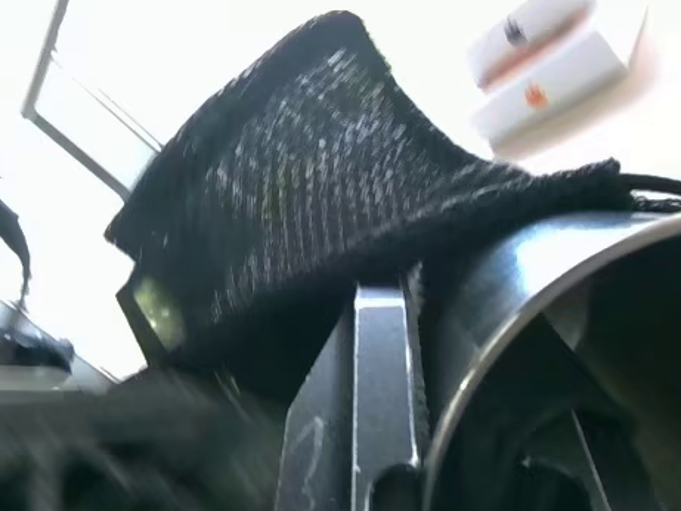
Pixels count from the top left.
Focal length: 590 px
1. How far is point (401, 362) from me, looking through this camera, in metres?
0.066 meters
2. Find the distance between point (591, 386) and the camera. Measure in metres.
0.063 meters
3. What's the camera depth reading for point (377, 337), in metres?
0.069 meters
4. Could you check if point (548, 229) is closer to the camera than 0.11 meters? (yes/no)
yes
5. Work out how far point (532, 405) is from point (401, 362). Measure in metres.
0.015 meters
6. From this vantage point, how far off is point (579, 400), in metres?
0.062 meters
